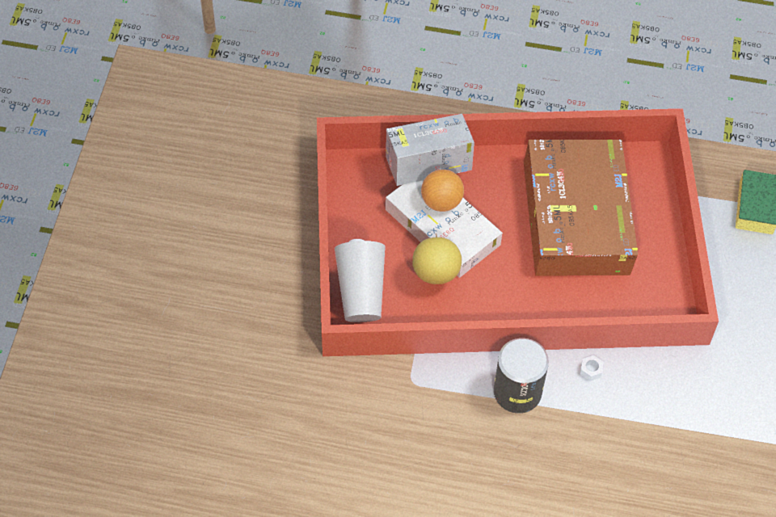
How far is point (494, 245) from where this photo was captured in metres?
2.599

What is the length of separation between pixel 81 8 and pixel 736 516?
2229mm

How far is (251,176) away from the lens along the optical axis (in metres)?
2.686

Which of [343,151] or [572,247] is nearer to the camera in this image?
[572,247]

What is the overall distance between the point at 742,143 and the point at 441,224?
1.402 m

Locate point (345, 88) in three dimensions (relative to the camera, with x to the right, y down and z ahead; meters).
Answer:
(-0.072, -0.290, 2.783)

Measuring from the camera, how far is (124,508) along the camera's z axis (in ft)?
7.803

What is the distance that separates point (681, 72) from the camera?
387.5 centimetres

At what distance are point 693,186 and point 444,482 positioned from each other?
2.066 feet

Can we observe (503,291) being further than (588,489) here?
Yes

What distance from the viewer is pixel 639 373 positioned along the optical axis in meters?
2.506

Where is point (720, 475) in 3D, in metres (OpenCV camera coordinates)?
(0.493, 0.321, 2.420)

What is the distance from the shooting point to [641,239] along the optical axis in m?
2.629

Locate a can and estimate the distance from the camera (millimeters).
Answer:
(520, 375), 2378 millimeters

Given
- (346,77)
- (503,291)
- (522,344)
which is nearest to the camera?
(522,344)

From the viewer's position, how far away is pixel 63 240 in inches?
102.98

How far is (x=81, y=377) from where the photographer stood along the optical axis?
8.163 feet

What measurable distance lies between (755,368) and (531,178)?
18.10 inches
